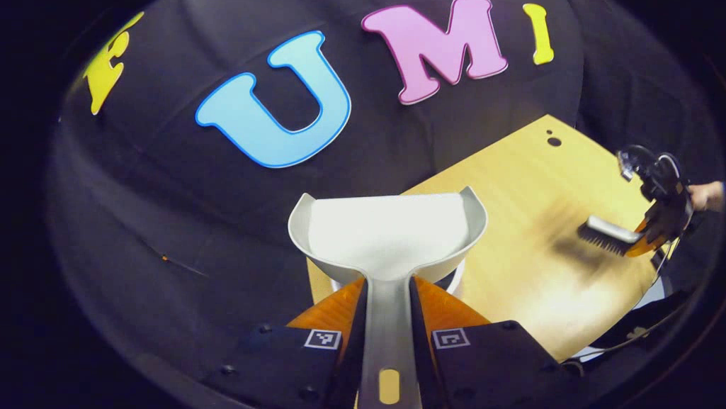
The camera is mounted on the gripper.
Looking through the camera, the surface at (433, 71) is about 17.6 inches away.
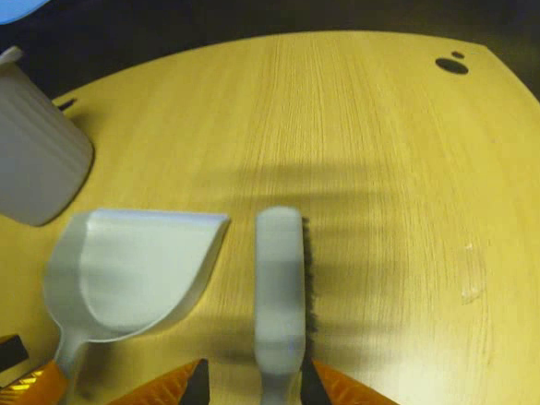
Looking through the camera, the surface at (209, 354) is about 8.1 inches away.
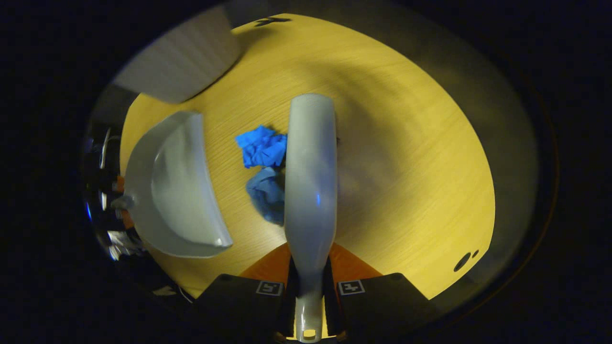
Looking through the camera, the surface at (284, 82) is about 5.4 inches away.
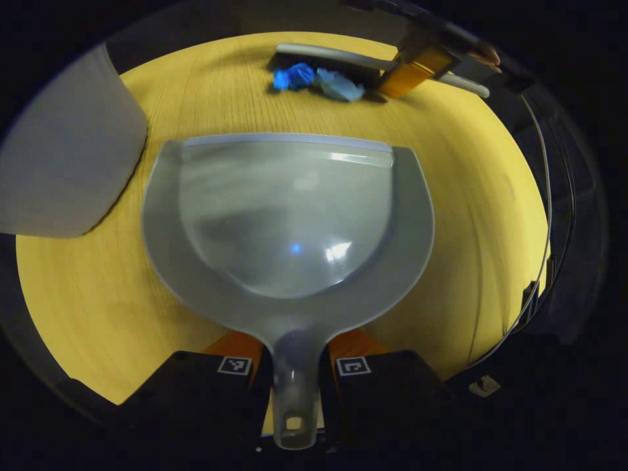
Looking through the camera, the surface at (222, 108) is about 6.2 inches away.
